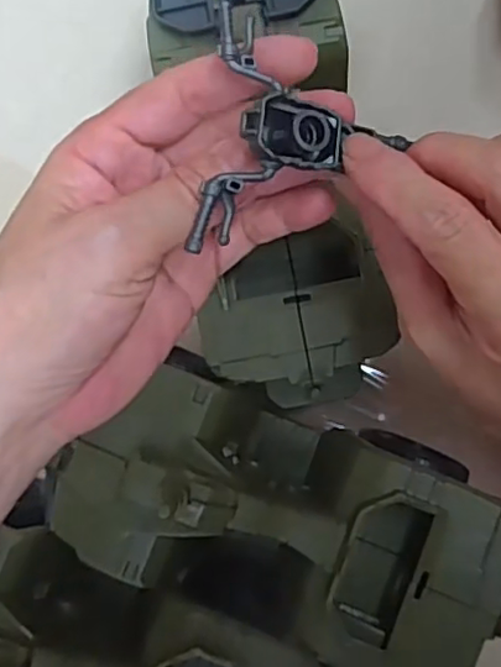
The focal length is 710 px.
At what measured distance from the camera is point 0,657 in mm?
285

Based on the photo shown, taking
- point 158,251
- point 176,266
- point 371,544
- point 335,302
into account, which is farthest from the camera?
point 371,544

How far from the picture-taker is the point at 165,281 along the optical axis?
0.775 ft

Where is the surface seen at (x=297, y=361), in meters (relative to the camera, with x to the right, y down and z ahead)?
(0.018, 0.010, 0.279)

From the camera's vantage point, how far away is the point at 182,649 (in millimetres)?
289

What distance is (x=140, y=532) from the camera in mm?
288

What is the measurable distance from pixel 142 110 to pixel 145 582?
0.178 meters

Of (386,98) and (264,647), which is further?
(386,98)

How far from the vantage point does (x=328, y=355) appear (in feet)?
0.913

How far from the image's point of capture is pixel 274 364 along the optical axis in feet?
0.923

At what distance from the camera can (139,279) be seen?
196 millimetres

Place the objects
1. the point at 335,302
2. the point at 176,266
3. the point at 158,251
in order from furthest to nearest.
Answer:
the point at 335,302 → the point at 176,266 → the point at 158,251

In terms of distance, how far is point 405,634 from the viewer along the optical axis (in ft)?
0.924

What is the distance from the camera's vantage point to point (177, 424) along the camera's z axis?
0.287 meters

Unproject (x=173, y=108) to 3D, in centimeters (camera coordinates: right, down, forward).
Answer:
(-2.3, -6.8, 21.0)

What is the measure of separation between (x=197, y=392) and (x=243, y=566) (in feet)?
0.314

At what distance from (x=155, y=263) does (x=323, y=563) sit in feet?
0.487

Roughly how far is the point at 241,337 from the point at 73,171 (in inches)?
3.96

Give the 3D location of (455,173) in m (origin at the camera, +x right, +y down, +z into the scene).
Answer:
(0.056, -0.043, 0.186)

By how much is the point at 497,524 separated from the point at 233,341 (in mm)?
121

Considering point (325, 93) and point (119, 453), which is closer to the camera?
point (325, 93)

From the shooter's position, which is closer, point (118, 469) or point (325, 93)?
point (325, 93)

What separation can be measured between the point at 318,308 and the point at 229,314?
0.114 feet
